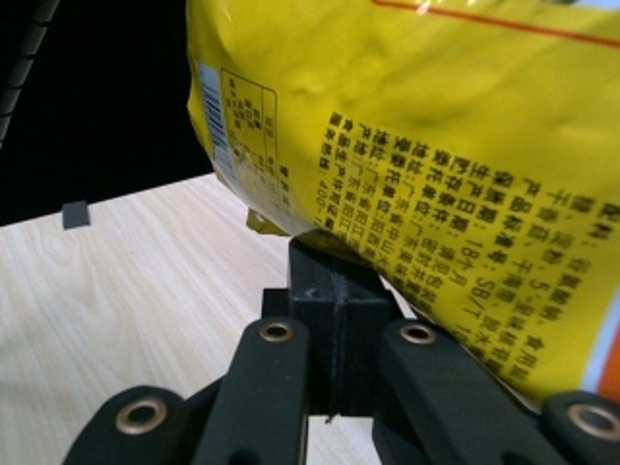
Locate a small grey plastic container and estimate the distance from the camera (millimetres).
Can't see any small grey plastic container

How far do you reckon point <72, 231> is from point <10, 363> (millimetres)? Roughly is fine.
139

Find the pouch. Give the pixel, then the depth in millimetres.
<450, 146>, 64 mm

